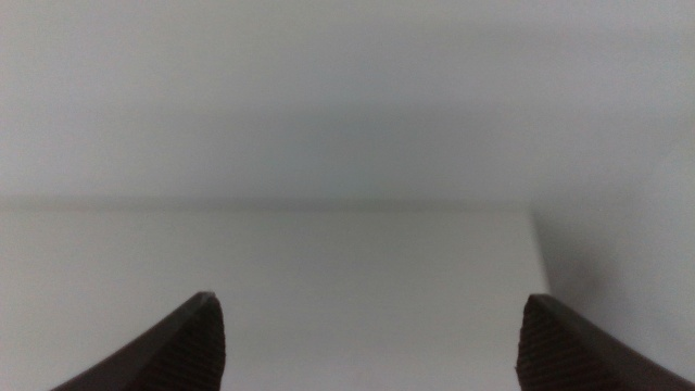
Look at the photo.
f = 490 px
Check whether the distance from the camera to the spot at column 446, row 95 exceeds 700 mm. Answer in JSON.

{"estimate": false}

How far into the scene is the spot at column 613, row 187, counting from the camera (millimeters)? A rough figure will do. Answer in JSON.

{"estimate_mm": 646}

hey which is further back, the spot at column 1, row 175 or the spot at column 320, row 71
Answer in JSON.

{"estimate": "spot at column 1, row 175"}

800 mm — is the spot at column 300, row 363 closer than that to the camera? Answer in JSON.

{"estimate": true}

Depth estimate for the spot at column 487, row 60, please. I need it in millimeters. A rough figure will do. Answer in JSON.

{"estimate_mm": 497}

